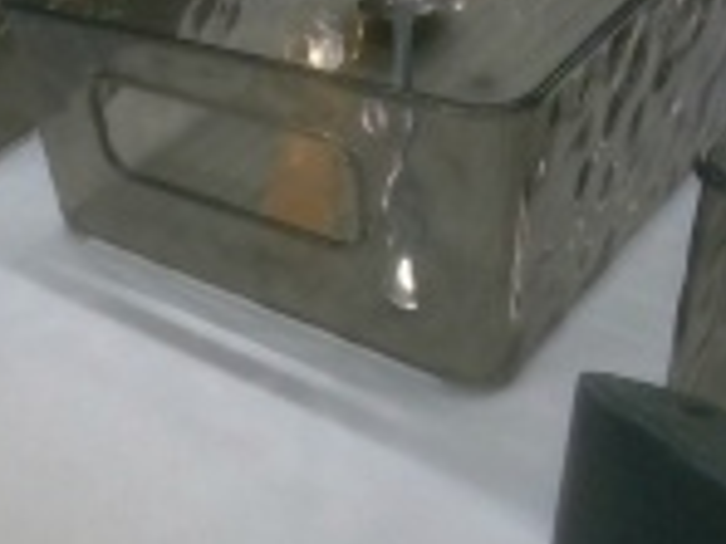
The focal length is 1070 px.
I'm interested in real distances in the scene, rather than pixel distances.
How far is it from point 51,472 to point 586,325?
0.14m

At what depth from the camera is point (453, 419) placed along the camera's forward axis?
259mm

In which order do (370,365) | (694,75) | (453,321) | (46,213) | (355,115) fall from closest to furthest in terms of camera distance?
1. (355,115)
2. (453,321)
3. (370,365)
4. (694,75)
5. (46,213)

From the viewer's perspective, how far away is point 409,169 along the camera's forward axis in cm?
23.3

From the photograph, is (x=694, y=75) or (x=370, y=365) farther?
(x=694, y=75)

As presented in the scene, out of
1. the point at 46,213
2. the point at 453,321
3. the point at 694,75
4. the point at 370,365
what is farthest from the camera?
the point at 46,213

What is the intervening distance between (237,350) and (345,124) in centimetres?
7.4

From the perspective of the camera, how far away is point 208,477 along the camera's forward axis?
0.805ft

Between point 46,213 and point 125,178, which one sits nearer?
point 125,178

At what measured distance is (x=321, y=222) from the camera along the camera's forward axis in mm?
280

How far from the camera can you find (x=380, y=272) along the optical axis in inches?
10.08

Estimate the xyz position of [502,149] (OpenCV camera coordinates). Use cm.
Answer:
(2.6, -2.3, 22.2)

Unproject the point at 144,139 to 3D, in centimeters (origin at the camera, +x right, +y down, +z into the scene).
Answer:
(-6.0, -3.7, 29.3)

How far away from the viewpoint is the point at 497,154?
223 millimetres

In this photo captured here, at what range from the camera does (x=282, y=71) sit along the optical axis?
23.7cm

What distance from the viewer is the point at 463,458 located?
24.9 centimetres

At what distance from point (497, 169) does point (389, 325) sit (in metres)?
0.06

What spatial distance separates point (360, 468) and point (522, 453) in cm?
3.6

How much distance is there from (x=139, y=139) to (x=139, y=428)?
0.08m

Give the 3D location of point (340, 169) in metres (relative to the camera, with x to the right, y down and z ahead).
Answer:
(-0.006, -0.024, 0.264)

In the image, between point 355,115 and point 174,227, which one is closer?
point 355,115

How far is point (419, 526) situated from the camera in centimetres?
23.3

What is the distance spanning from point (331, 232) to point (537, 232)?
5.1cm
